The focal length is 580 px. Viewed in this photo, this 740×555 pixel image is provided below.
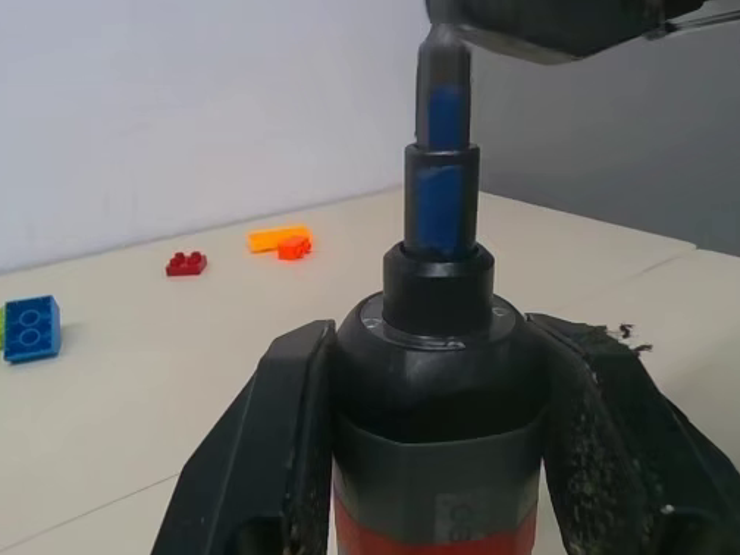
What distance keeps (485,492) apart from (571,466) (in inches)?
0.48

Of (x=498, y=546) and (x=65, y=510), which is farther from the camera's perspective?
(x=65, y=510)

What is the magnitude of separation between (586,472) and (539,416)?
0.041 ft

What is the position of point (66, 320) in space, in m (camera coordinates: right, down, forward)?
(-0.241, 0.035, 0.463)

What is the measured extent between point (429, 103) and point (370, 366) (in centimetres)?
3.6

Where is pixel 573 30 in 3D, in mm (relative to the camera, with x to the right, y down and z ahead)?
(27, -33, 76)

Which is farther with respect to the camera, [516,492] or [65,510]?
[65,510]

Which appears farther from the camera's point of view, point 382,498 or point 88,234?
point 88,234

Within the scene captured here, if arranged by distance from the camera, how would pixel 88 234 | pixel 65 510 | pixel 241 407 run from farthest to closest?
pixel 88 234
pixel 65 510
pixel 241 407

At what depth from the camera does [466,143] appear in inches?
3.09

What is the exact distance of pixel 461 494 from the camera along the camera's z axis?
7.8cm

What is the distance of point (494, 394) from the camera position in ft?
0.25

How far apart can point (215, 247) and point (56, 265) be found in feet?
0.52

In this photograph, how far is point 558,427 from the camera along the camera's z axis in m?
0.08

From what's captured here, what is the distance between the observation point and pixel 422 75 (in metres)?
0.07

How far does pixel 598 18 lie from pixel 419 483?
68 mm

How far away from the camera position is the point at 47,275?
565 millimetres

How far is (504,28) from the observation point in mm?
70

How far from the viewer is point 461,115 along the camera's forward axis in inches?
2.99

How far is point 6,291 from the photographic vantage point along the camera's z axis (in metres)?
0.53

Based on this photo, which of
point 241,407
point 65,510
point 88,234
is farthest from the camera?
point 88,234

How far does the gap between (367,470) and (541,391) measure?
0.03m

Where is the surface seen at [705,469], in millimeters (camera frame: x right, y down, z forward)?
(36, 21, 61)
